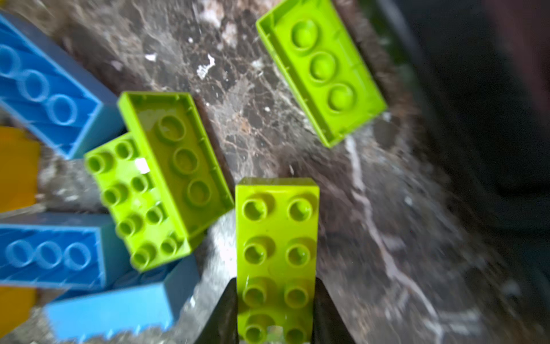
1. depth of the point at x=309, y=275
74 millimetres.
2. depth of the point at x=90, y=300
93 millimetres.
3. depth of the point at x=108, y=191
96 millimetres.
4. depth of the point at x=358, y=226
112 millimetres.
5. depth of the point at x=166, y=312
92 millimetres.
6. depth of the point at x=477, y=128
70 millimetres.
